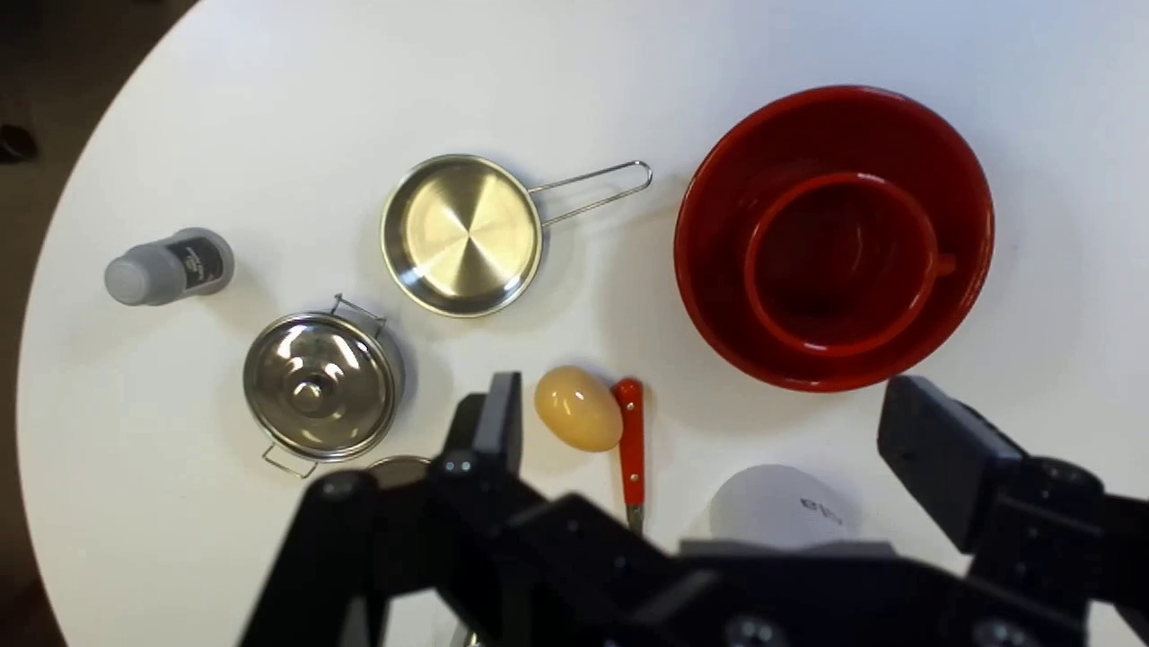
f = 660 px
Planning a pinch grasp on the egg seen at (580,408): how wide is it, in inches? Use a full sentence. Edge to edge, the egg seen at (580,408) spans 1.7 inches.
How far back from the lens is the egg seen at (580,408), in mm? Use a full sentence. Seen from the camera, the egg seen at (580,408) lies at a depth of 405 millimetres.
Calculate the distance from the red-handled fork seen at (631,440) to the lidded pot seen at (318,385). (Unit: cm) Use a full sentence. The real-world distance between the red-handled fork seen at (631,440) and the lidded pot seen at (318,385) is approximately 20.3 centimetres.
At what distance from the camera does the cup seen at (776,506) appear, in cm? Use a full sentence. The cup seen at (776,506) is at a depth of 39.4 centimetres.
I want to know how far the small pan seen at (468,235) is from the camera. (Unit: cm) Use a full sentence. Looking through the camera, the small pan seen at (468,235) is about 41.2 centimetres away.
